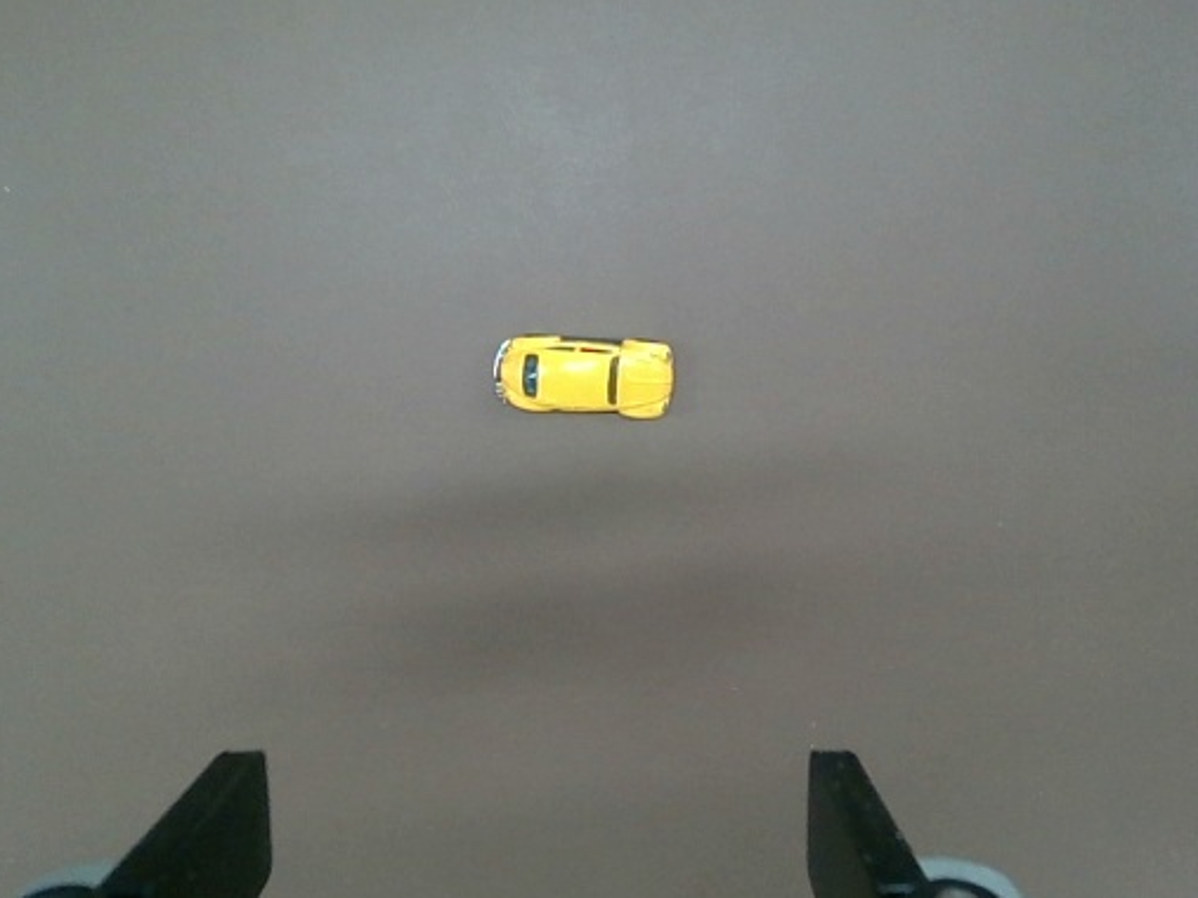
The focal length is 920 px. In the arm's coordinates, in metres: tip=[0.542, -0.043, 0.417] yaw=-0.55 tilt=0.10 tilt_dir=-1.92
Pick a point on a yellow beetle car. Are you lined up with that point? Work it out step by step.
Yellow beetle car: at (542, 372)
Going straight down, the gripper lands at: (570, 408)
Error right in the picture ≈ -0.016 m
Error up in the picture ≈ 0.023 m
Picture right, in the arm's axes = (cos(yaw), sin(yaw)) = (cos(-0.55), sin(-0.55)) = (0.853, -0.523)
Picture up, in the arm's axes = (-sin(yaw), cos(yaw)) = (0.523, 0.853)
Move = error right * picture right + error up * picture up = -0.016 * (0.853, -0.523) + 0.023 * (0.523, 0.853) = (-0.002, 0.028) m
New position = tip + move = (0.542, -0.043) + (-0.002, 0.028) = (0.540, -0.015) m
Length of the move = sqrt((-0.002)^2 + 0.028^2) = 0.028 m
Lined up (within 0.02 m)? 0.028 >= 0.02, so no
